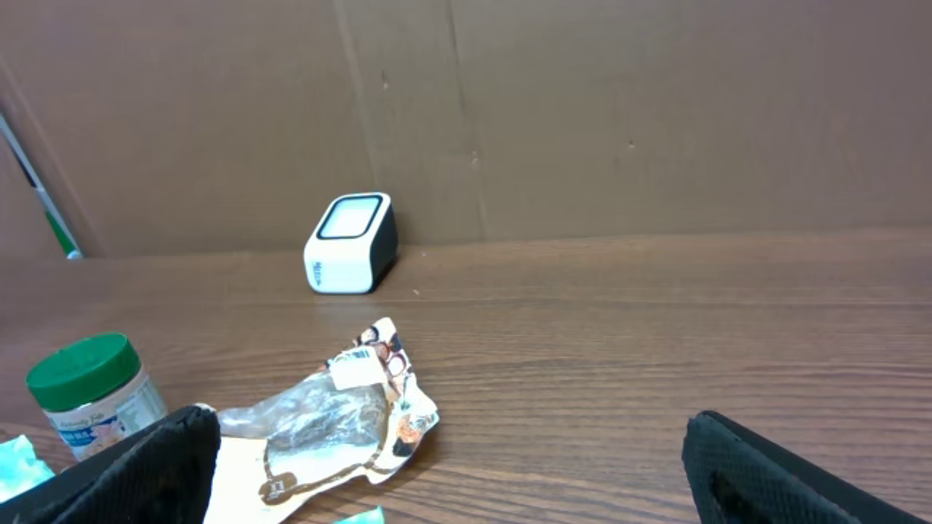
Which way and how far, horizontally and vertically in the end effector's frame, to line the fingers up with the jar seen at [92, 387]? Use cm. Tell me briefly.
Go 26.9 centimetres to the left and 15.4 centimetres down.
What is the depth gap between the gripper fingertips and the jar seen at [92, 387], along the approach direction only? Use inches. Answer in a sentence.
Measured along the approach axis, the fingertips are short of the jar seen at [92, 387] by 7.7 inches.
